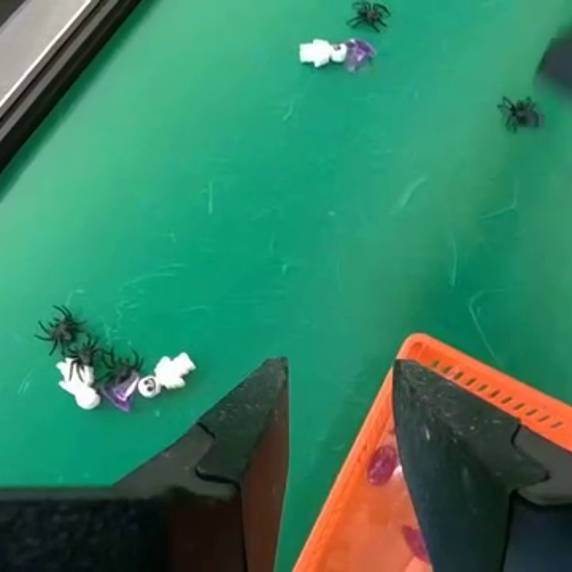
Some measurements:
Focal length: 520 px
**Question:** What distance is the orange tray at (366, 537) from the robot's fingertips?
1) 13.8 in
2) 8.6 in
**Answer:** 2

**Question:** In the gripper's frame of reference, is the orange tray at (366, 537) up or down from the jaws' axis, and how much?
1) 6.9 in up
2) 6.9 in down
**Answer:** 2

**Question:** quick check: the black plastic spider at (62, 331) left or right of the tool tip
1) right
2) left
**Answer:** 2

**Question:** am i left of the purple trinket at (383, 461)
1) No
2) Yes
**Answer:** 2

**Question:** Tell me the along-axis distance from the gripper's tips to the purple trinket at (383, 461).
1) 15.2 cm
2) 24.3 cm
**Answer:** 1

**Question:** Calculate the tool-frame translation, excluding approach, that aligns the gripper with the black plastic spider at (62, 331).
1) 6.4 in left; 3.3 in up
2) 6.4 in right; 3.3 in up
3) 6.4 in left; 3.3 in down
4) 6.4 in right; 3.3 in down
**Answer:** 3

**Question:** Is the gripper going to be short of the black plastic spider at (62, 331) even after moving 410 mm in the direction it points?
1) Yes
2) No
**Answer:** 2

